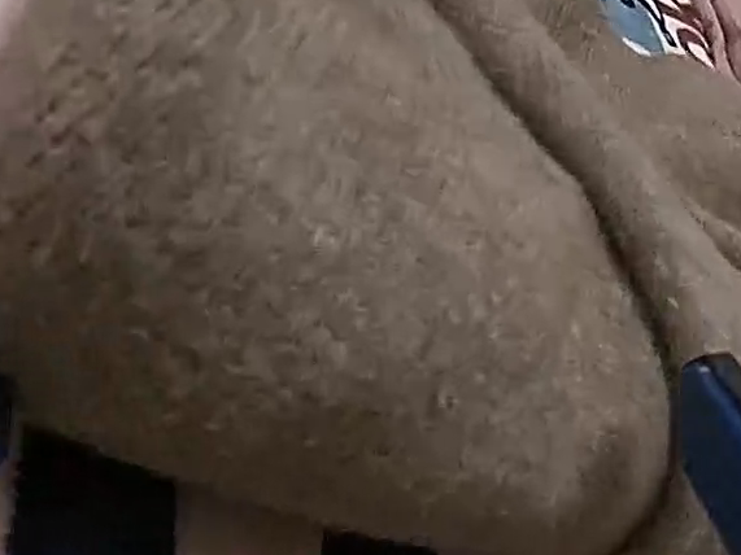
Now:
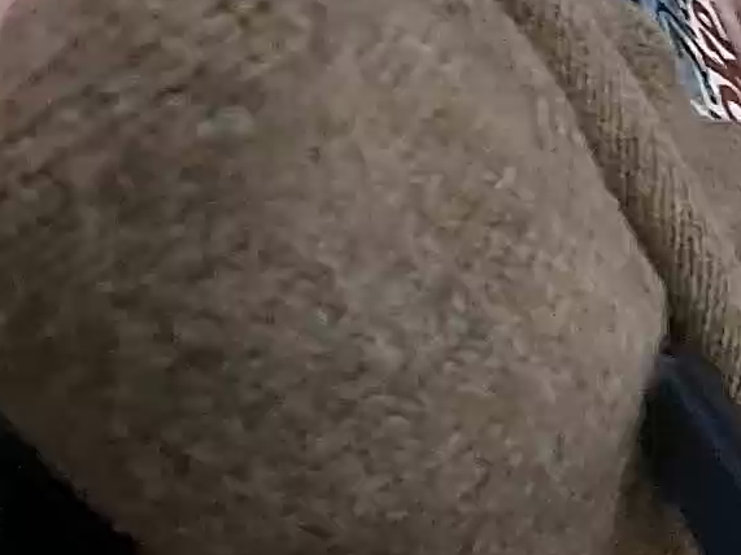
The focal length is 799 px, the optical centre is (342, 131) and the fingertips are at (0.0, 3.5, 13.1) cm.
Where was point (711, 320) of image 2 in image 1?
[622, 207]
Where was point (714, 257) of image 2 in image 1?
[621, 156]
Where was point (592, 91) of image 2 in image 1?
[493, 35]
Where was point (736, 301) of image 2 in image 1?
[645, 190]
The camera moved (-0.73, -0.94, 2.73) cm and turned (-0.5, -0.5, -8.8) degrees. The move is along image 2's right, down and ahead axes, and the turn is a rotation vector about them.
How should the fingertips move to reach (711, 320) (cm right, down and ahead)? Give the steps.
In image 1: (622, 207)
Lens distortion: too large to triangulate
Estimated depth: about 11.5 cm
Right of the camera: about 5.9 cm
Down from the camera: about 3.0 cm
From the fingertips = (right, down, depth) - fingertips = (5.9, 3.0, 11.5) - (0.0, 3.5, 13.1) = (5.9, -0.5, -1.6) cm
If I closed now, would that point be between the fingertips? no
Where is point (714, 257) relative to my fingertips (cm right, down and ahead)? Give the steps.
In image 1: (621, 156)
Lens distortion: too large to triangulate
Estimated depth: about 12.0 cm
Right of the camera: about 6.1 cm
Down from the camera: about 2.1 cm
From the fingertips = (right, down, depth) - fingertips = (6.1, 2.1, 12.0) - (0.0, 3.5, 13.1) = (6.1, -1.4, -1.1) cm
If I closed now, would that point be between the fingertips? no
